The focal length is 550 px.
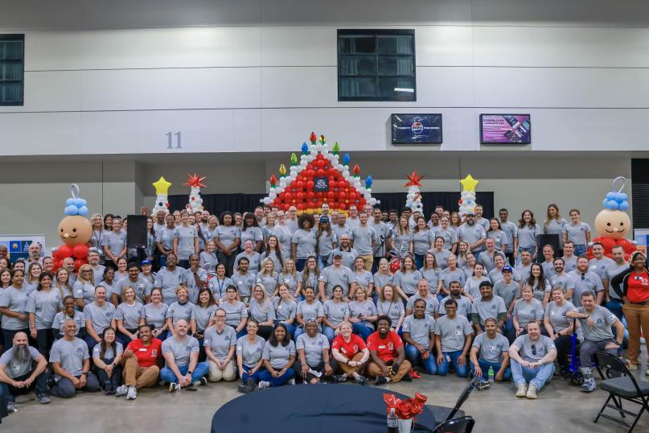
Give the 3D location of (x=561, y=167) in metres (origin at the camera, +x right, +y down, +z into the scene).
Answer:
(6.54, -1.36, 15.50)

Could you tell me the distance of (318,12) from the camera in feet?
46.5

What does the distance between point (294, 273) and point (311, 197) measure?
2.93 metres

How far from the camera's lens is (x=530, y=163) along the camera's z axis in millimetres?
15397

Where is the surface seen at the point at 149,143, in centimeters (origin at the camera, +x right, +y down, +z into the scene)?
(-438, -182, 1381)

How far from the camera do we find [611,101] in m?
14.5

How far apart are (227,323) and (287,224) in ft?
9.38

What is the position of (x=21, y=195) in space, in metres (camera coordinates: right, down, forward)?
(-8.20, -0.55, 14.73)

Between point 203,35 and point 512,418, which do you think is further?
point 203,35

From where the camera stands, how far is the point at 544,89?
47.3 feet

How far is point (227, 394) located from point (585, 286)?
5.58 m

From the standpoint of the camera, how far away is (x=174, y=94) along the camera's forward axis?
13.9m

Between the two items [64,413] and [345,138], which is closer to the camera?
[64,413]

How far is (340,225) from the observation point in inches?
395

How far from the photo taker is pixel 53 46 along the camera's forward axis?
45.7 ft

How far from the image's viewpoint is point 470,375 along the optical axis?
7.96 metres

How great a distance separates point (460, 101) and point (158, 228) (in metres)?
8.27

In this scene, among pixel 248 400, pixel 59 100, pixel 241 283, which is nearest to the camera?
pixel 248 400

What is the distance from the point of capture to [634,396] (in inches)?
223

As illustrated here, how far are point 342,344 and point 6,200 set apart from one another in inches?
452

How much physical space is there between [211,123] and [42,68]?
451cm

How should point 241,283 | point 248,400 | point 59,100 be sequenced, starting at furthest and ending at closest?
point 59,100 → point 241,283 → point 248,400

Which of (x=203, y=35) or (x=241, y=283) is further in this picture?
(x=203, y=35)
